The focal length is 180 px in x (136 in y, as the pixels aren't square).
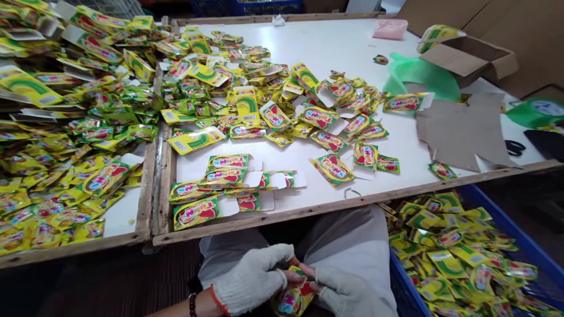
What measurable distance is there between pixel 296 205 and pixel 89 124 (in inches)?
20.90

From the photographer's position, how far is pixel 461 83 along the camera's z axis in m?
0.572

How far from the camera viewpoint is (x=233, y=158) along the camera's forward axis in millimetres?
405

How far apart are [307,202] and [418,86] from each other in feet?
2.254

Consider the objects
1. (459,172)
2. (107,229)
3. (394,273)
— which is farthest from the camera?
(394,273)

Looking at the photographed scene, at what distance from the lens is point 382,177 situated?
0.427m

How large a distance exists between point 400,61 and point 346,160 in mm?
471

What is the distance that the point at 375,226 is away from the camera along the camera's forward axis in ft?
1.497

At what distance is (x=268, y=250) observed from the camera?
266 mm

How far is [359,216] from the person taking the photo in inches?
19.05

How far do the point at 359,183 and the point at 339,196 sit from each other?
0.070 metres

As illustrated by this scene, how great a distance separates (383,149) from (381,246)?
0.325 metres

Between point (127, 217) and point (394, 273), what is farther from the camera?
point (394, 273)

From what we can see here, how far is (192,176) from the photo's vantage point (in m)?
0.400

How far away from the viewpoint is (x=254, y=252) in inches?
10.62

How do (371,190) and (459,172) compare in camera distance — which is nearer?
(371,190)

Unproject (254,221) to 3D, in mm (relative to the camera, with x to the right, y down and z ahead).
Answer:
(-51, 155, 324)

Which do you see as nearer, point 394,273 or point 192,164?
point 192,164

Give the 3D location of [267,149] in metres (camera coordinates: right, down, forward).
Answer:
(-0.037, -0.030, 0.456)

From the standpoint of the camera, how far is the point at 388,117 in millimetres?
545

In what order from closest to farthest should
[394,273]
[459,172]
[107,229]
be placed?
[107,229] < [459,172] < [394,273]

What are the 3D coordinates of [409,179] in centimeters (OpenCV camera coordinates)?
(31.2, 6.8, 43.5)

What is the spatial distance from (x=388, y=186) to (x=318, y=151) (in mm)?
196
